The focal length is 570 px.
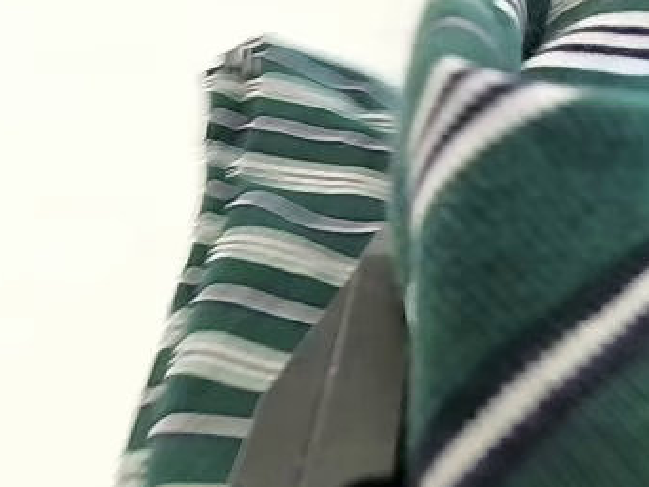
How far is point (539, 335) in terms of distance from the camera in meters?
0.054

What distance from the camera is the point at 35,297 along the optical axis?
0.177 meters

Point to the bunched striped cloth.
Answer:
(590,187)

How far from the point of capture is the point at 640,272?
50 millimetres

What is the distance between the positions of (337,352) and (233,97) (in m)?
0.180

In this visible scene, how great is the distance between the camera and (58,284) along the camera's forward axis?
0.180 m

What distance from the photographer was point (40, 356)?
0.167 metres

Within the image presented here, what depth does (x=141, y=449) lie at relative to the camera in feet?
0.500

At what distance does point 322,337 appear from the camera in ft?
0.225

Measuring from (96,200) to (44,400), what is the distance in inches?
2.63

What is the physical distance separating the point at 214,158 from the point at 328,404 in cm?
16.1

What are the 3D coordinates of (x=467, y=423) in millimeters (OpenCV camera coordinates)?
(14, 18, 57)

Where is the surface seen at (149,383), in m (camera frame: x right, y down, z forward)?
(-0.044, 0.036, 0.163)

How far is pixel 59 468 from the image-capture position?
15.1cm

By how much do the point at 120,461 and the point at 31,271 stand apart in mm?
64
